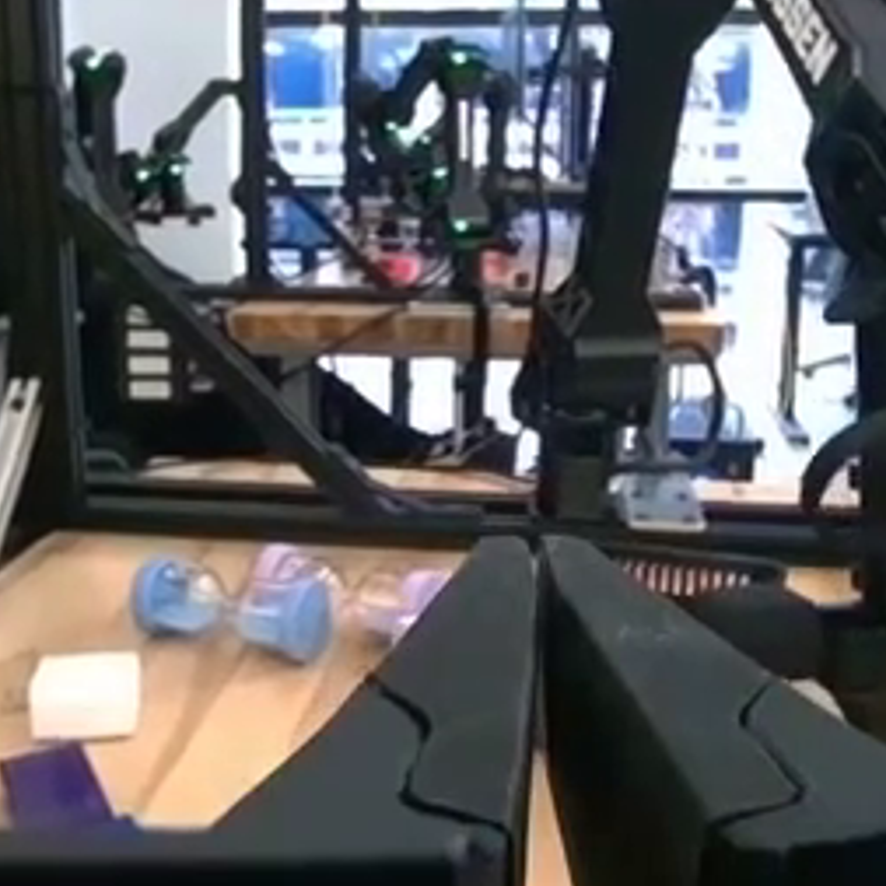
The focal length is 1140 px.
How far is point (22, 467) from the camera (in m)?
0.752
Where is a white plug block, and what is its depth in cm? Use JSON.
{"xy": [82, 681], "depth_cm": 51.7}
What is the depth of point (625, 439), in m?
0.744
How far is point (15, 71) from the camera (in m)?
0.725
